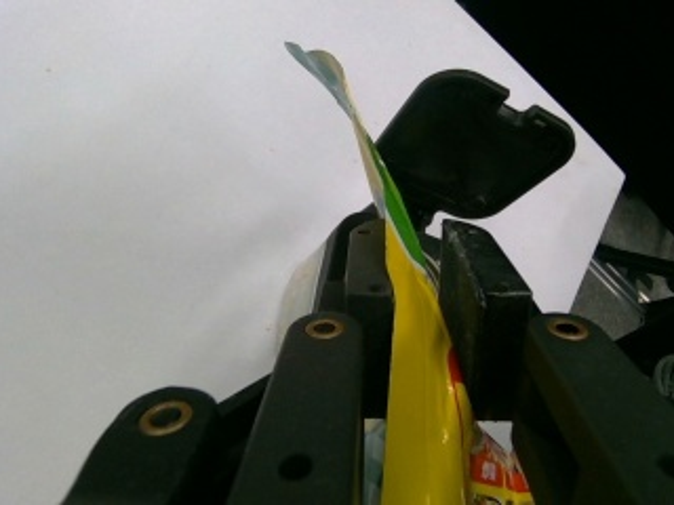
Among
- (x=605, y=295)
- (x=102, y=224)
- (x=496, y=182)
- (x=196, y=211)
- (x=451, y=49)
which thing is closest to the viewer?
(x=496, y=182)

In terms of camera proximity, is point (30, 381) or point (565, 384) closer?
point (565, 384)

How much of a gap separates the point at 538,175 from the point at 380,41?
0.237 m

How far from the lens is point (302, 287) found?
0.280 meters

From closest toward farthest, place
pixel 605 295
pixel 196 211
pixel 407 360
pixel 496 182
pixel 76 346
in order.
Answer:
1. pixel 407 360
2. pixel 496 182
3. pixel 76 346
4. pixel 196 211
5. pixel 605 295

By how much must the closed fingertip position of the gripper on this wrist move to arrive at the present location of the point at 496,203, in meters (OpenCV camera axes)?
(0.060, -0.026, 0.108)

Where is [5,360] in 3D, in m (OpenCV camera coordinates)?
(-0.153, 0.050, 0.222)

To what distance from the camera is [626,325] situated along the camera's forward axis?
133.6 cm

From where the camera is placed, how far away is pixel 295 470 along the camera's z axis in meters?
0.053

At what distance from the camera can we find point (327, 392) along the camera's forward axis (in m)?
0.062

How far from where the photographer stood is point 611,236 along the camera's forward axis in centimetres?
139.7

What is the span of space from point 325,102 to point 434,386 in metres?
0.294

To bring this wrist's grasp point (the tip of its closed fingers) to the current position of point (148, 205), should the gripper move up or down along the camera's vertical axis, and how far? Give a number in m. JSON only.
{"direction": "up", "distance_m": 0.029}

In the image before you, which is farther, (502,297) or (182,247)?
(182,247)

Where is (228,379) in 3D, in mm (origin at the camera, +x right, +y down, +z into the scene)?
(-59, 70, 255)

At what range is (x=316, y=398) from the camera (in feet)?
0.200

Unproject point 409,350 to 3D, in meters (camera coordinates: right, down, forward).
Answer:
(0.013, 0.018, 0.082)

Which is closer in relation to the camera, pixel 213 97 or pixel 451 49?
pixel 213 97

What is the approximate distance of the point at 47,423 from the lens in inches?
8.68

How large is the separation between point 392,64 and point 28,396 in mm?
331

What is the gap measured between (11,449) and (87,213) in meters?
0.117

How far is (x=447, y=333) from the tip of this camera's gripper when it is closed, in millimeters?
26

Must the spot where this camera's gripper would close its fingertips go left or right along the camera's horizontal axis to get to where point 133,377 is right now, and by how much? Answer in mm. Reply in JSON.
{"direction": "left", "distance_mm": 121}

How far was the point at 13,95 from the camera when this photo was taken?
0.261 metres

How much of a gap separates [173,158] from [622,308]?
1.467 m

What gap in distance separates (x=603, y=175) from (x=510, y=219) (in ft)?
0.477

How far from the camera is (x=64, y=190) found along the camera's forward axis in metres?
0.255
